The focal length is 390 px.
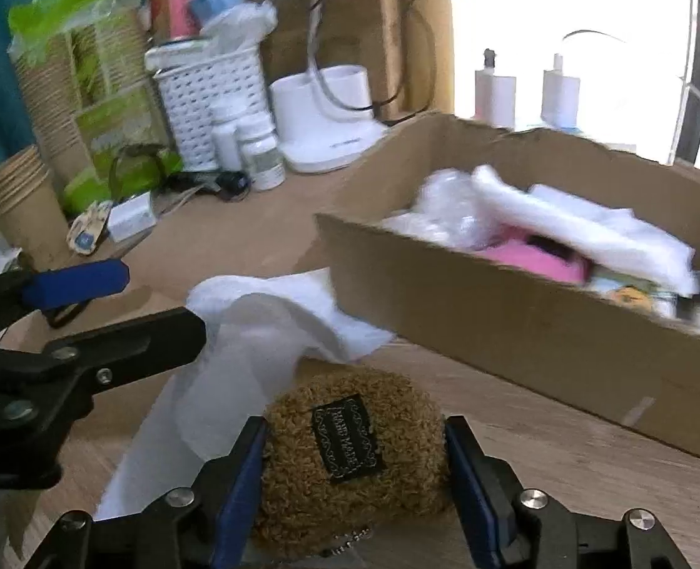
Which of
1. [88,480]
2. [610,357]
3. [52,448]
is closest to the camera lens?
[52,448]

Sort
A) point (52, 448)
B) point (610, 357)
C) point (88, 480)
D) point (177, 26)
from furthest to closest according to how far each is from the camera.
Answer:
point (177, 26) > point (88, 480) > point (610, 357) > point (52, 448)

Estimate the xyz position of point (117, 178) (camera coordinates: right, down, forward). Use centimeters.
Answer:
(-22.5, -10.9, 31.8)

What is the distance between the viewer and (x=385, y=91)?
1.234ft

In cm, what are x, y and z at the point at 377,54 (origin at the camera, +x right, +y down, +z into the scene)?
(2.7, -23.9, 34.8)

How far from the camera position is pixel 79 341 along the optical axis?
0.09 m

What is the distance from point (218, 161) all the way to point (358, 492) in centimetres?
31.4

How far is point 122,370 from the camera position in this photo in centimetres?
9.4

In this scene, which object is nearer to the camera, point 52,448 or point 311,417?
point 52,448

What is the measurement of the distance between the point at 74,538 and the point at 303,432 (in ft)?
0.23

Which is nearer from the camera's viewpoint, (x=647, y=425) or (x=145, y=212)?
(x=647, y=425)

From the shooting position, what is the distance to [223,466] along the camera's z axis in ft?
0.28

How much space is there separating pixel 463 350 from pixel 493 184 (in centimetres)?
8.1

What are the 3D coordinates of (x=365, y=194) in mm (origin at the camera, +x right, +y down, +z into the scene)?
(7, -43, 181)

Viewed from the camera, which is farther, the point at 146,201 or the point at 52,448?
the point at 146,201

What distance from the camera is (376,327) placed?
0.608ft

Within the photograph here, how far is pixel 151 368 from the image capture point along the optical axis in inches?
4.12

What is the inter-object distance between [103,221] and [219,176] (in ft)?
0.38

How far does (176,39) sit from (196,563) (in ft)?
1.27

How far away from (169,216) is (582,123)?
1.320 feet

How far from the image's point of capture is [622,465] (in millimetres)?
114

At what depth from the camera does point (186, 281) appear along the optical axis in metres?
0.24

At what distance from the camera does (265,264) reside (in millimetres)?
241
